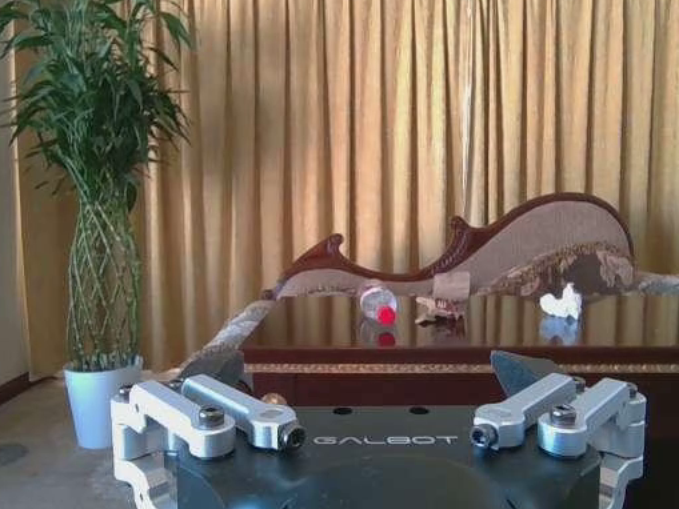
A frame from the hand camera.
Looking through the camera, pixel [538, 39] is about 2.88 metres away.
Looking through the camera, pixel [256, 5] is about 2.85 metres away.
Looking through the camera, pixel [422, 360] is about 0.82 metres away.
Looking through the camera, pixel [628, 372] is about 0.81 metres away.
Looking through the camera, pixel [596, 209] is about 2.36 metres away.
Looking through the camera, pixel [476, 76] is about 2.85 metres away.
